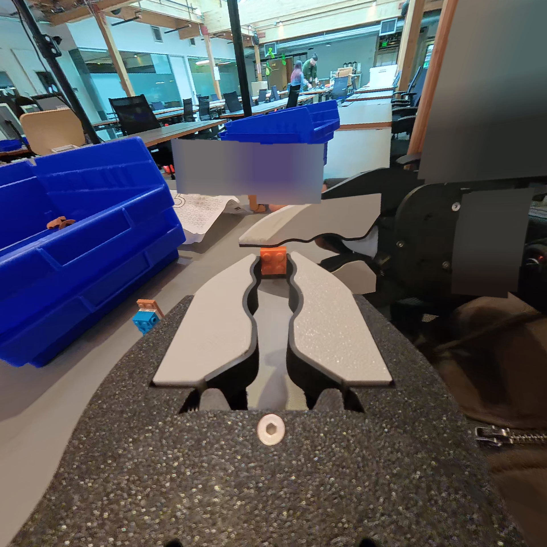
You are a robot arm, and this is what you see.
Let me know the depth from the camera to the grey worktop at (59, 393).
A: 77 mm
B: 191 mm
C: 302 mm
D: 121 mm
B
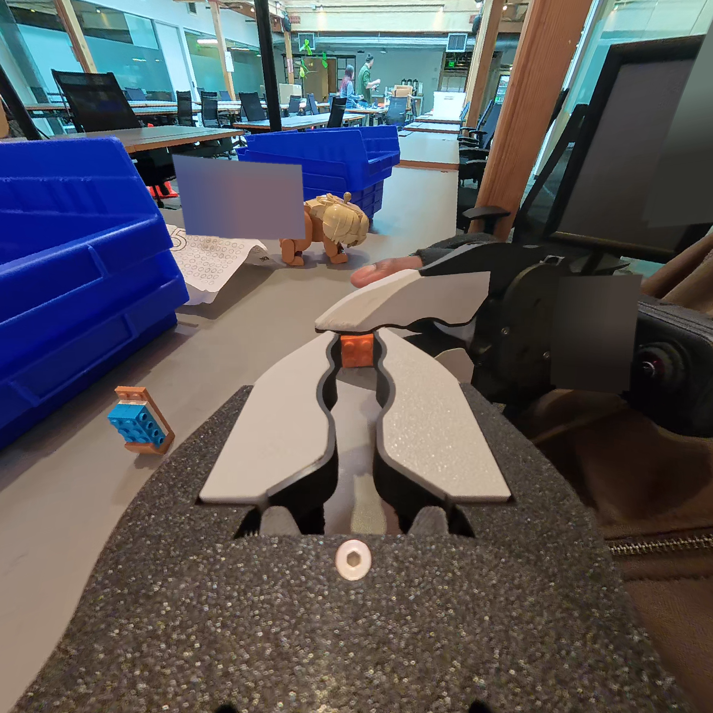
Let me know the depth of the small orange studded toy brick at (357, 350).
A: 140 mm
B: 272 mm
A
